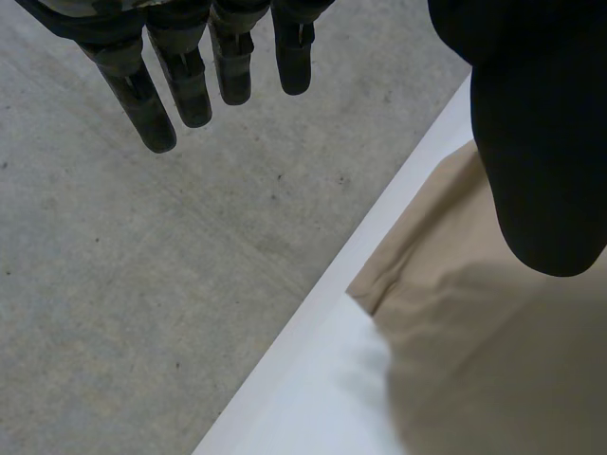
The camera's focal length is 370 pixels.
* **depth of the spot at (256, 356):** 60.8 cm
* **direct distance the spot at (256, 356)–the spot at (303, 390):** 25.5 cm
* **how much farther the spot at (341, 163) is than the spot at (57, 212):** 14.3 cm
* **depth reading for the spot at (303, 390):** 37.0 cm
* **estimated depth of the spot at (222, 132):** 64.8 cm
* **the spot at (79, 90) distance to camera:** 59.3 cm
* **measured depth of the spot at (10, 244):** 53.7 cm
